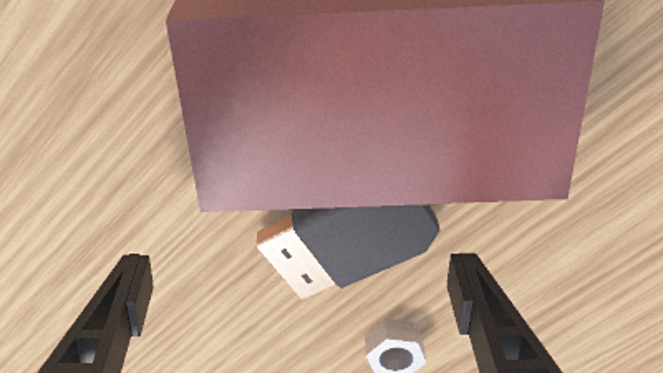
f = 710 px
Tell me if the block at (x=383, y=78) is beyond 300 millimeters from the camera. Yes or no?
no

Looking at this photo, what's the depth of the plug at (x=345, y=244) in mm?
186 millimeters

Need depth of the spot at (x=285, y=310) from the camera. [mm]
213 millimeters

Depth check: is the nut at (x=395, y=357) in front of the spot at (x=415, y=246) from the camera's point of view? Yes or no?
no

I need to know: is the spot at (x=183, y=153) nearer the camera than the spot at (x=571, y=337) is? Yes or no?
yes

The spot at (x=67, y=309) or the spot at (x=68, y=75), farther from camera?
the spot at (x=67, y=309)

